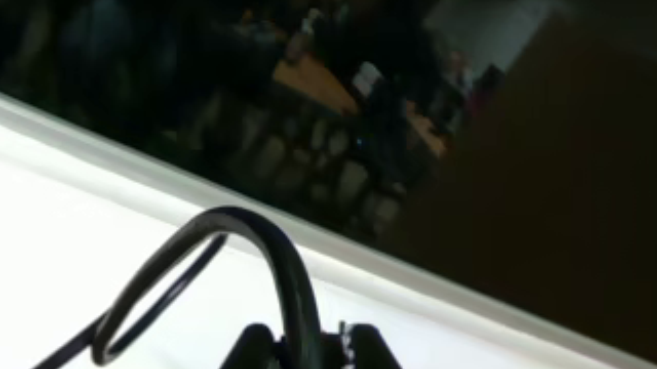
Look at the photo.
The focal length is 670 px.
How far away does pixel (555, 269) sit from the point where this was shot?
Pixel (555, 269) sits about 93.8 cm away.

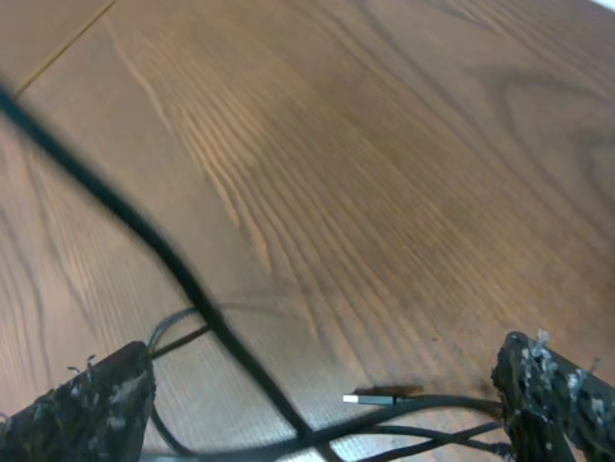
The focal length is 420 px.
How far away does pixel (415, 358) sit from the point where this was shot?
Pixel (415, 358) sits about 29.8 cm away.

